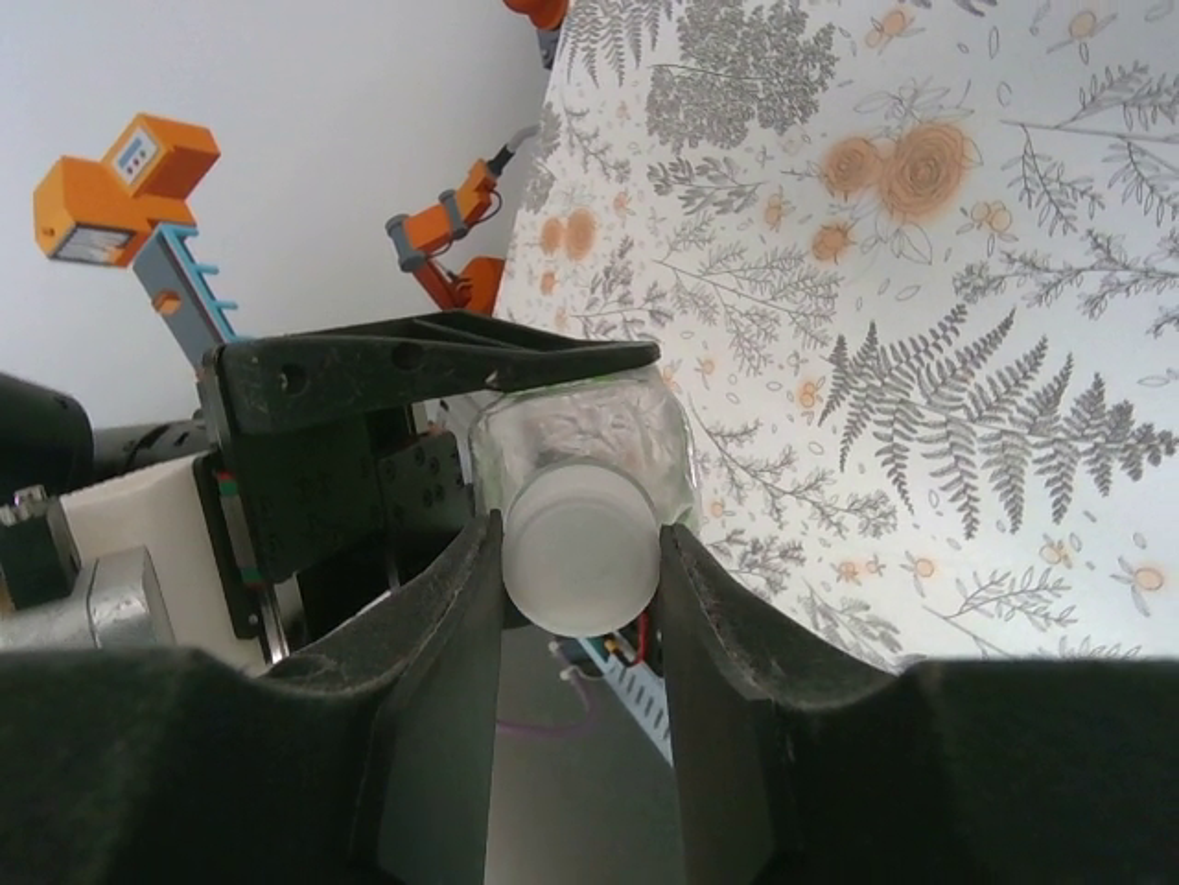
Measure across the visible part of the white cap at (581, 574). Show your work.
Actual size ≈ 3.4 cm
Edge pixels: (581, 461), (581, 637)
Size in the image = 637 - 461 = 176 px
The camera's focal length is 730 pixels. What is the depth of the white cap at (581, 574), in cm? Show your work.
Depth = focal length * actual size / size in the image = 730 * 3.4 / 176 = 14.1 cm
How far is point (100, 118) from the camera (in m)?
0.512
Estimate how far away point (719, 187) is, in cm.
44.8
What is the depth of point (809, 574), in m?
0.396
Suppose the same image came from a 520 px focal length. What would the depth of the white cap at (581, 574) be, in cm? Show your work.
Depth = focal length * actual size / size in the image = 520 * 3.4 / 176 = 10.0 cm
